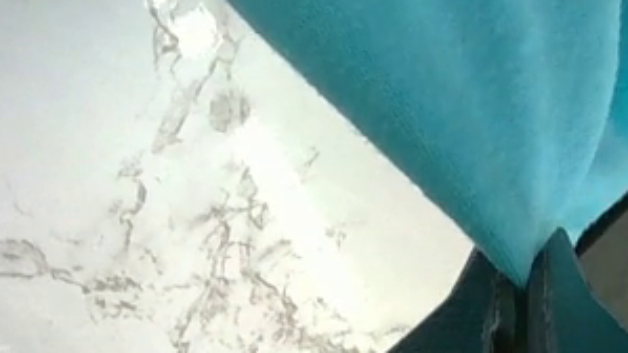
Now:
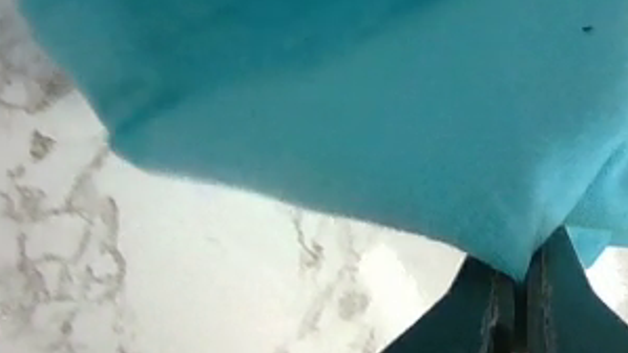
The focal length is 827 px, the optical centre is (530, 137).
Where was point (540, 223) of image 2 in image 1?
moved
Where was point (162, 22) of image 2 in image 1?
out of view
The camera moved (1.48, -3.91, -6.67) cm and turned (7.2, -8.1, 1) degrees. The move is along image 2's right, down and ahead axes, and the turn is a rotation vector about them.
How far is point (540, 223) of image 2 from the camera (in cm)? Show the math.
In image 1: it moved, so can't triangulate
Depth by eye ≈ 12.2 cm
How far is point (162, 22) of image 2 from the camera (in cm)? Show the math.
In image 1: out of view, so can't triangulate
Depth by eye ≈ 21.0 cm
